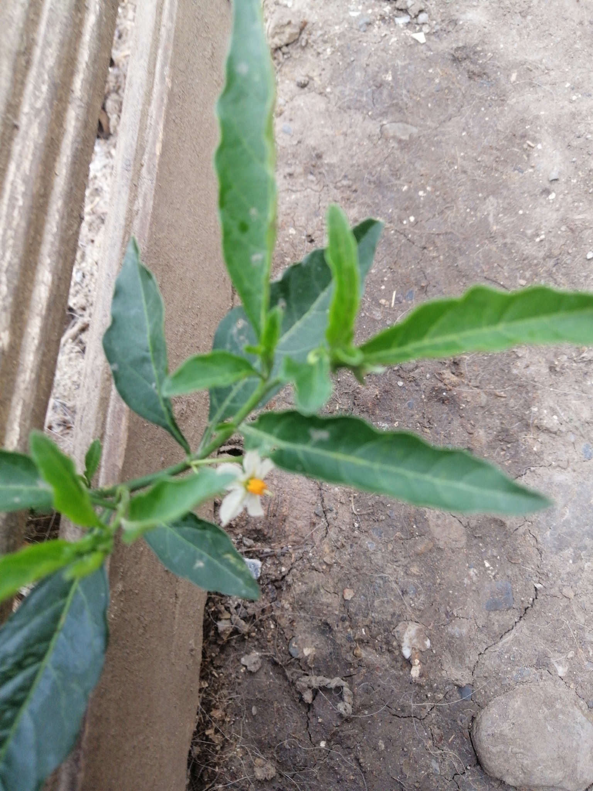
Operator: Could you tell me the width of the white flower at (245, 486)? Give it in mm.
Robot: Maybe 12 millimetres.
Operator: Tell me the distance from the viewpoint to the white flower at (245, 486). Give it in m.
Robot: 0.151 metres from the camera.
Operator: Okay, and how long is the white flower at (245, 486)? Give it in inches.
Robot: Probably 0.7 inches.
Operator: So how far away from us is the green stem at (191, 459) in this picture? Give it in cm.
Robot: 14.7 centimetres, roughly.
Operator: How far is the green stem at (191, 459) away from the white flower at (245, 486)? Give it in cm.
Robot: Around 1.3 centimetres.
